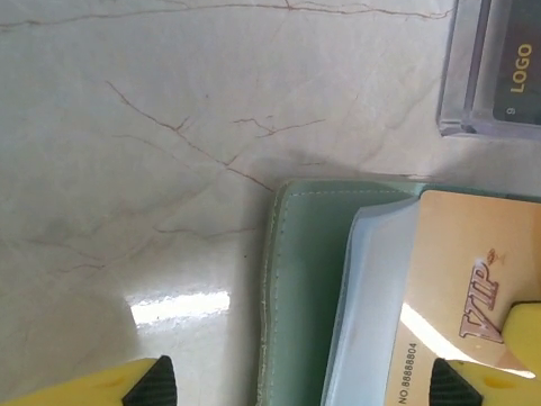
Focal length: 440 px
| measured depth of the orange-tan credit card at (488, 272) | 15cm |
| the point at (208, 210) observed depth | 10cm |
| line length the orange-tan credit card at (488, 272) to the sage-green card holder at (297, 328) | 7cm |
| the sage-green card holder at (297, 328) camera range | 12cm |
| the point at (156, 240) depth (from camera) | 10cm |
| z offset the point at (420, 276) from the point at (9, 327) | 6cm |
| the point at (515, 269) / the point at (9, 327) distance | 14cm |
